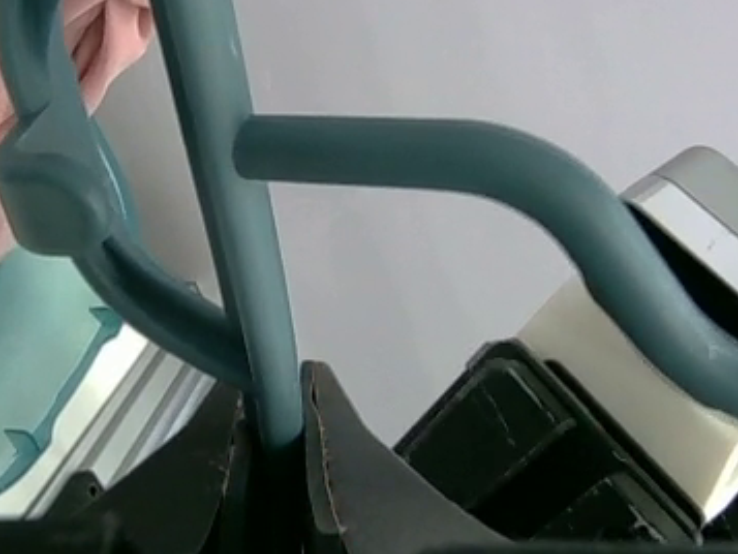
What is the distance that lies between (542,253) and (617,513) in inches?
17.77

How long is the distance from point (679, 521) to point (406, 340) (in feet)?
1.649

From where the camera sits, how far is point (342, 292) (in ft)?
2.193

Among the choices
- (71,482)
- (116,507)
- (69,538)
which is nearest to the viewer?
(69,538)

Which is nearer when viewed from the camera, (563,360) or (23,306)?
(563,360)

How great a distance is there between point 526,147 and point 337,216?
1.789ft

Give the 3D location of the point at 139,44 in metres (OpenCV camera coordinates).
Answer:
(-0.090, -0.091, 0.307)

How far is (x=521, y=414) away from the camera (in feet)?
0.601

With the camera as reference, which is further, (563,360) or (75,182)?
(563,360)

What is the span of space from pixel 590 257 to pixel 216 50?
0.142ft

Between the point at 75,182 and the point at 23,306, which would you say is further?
the point at 23,306

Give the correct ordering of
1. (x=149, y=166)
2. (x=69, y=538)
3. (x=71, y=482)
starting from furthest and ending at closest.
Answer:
(x=149, y=166) → (x=71, y=482) → (x=69, y=538)

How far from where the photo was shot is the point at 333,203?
2.034ft

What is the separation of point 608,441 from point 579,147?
39.8cm

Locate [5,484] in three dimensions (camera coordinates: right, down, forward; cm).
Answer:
(-17.2, 9.9, 36.5)

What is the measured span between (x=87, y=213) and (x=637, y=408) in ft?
0.476

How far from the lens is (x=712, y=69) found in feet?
1.682

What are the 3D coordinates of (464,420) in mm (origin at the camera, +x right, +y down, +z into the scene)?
(21, 33, 187)

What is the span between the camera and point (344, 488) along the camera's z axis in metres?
0.088

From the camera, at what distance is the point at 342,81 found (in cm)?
55.8

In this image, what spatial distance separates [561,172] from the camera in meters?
0.082

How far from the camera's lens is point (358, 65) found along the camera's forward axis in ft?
1.799

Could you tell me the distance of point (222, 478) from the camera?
0.090 m
